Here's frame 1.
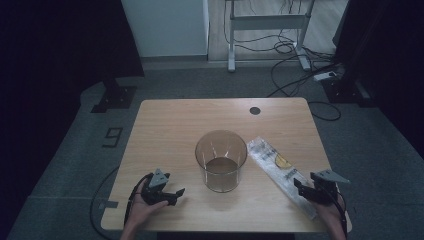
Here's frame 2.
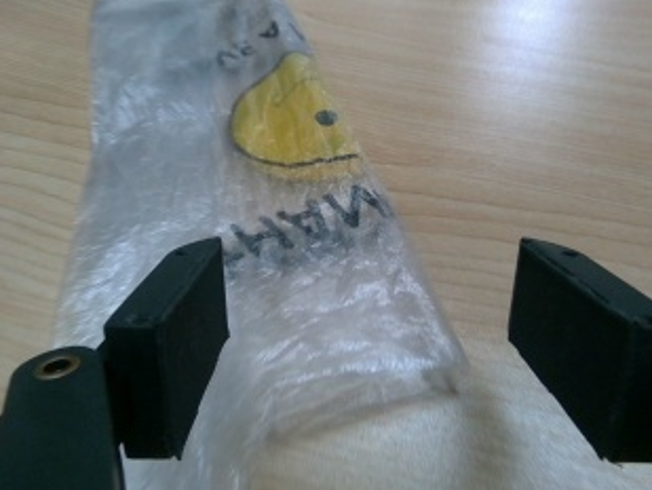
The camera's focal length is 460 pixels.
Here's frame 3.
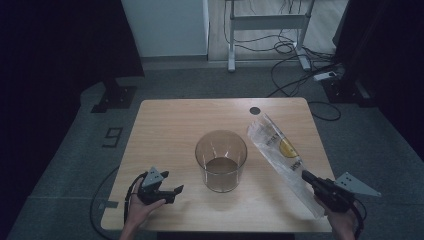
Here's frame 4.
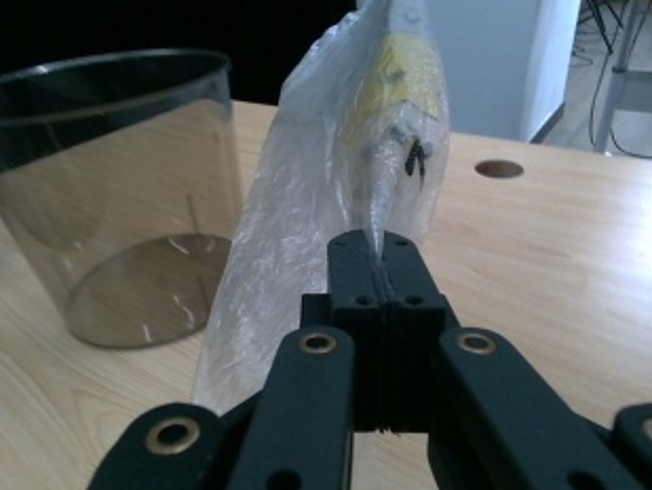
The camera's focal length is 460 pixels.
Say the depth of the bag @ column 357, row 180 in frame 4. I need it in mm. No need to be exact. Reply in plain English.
From where the picture was taken, the bag @ column 357, row 180 in frame 4 is about 137mm away.
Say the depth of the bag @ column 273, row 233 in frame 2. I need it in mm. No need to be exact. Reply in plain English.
The bag @ column 273, row 233 in frame 2 appears at a camera distance of 143mm.
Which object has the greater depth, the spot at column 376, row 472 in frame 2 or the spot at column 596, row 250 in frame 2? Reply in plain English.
Comparing the spot at column 376, row 472 in frame 2 with the spot at column 596, row 250 in frame 2, the object at greater depth is the spot at column 596, row 250 in frame 2.
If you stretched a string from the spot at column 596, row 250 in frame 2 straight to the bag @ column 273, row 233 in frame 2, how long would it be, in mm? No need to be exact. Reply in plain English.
The spot at column 596, row 250 in frame 2 and the bag @ column 273, row 233 in frame 2 sit about 101mm from each other.
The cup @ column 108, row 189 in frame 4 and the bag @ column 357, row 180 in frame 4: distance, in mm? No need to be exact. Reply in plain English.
The estimated distance from the bag @ column 357, row 180 in frame 4 to the cup @ column 108, row 189 in frame 4 is 160mm.
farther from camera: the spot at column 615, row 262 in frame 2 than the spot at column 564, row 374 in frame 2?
yes
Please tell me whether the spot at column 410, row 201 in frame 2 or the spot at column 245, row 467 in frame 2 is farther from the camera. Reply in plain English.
Looking at the spot at column 410, row 201 in frame 2 and the spot at column 245, row 467 in frame 2, the one further back is the spot at column 410, row 201 in frame 2.
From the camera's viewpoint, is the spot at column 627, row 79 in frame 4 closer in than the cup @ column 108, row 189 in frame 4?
no
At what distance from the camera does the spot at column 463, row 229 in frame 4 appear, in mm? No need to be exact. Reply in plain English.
Seen from the camera, the spot at column 463, row 229 in frame 4 lies at a depth of 393mm.
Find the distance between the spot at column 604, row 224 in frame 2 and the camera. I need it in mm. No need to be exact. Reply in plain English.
The spot at column 604, row 224 in frame 2 lies at roughly 147mm from the camera.
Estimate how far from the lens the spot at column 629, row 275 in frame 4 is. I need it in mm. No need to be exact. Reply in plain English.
From the lens, the spot at column 629, row 275 in frame 4 is about 322mm away.
